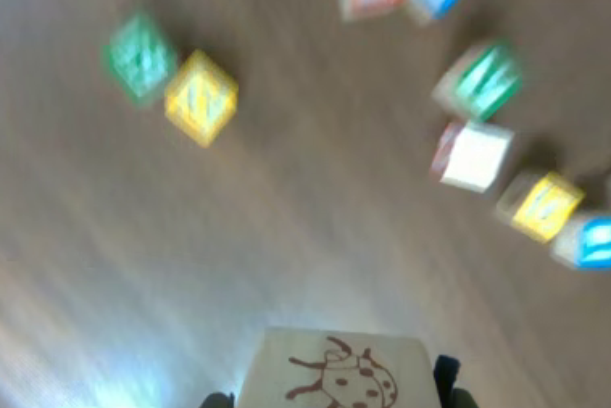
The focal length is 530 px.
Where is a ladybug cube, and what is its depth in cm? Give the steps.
Location: (203, 89)
Edge pixels: (176, 77), (226, 121)
Span in pixels = √((226 − 176)² + (121 − 77)²) = 67 px
Actual span ≈ 3.6 cm
Distance from the camera = focal length × actual span ÷ span in pixels = 530 × 3.6 ÷ 67 = 28.5 cm
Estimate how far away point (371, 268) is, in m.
0.362
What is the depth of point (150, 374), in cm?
36.7
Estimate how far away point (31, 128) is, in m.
0.316
